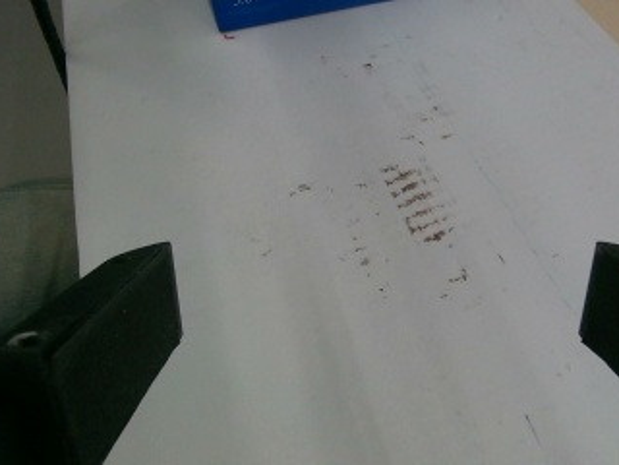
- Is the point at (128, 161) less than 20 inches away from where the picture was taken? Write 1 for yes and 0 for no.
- 1
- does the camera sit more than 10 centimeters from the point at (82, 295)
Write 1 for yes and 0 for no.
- 0
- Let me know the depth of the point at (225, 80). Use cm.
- 37.5 centimeters
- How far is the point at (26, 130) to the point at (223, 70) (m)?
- 1.160 meters
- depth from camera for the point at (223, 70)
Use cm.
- 38.2 centimeters
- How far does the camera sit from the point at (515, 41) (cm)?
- 39.1 centimeters
